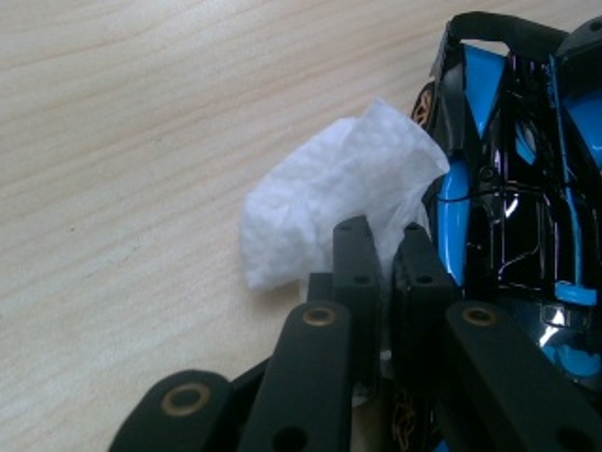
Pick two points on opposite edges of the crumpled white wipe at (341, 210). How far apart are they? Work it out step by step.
True size ~ 5.8 cm
Edges: (261, 291), (422, 130)
Size in the image = sqrt((422 - 261)**2 + (291 - 130)**2) = 228 px
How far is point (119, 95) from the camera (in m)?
0.130
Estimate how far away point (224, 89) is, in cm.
13.9
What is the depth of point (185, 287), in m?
0.115
